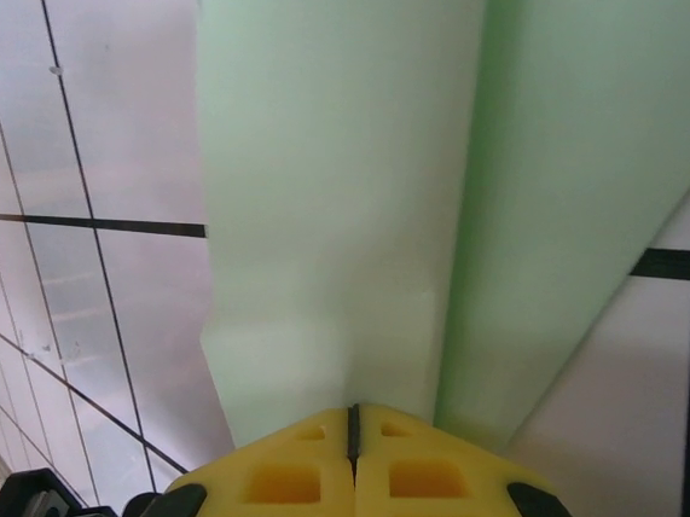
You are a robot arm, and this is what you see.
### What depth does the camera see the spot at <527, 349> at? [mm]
75 mm.

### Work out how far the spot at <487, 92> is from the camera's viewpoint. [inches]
3 in.

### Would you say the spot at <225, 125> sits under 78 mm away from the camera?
No.

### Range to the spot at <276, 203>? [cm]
10 cm.

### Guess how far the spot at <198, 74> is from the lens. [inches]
5 in.

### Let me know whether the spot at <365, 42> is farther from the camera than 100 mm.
No.

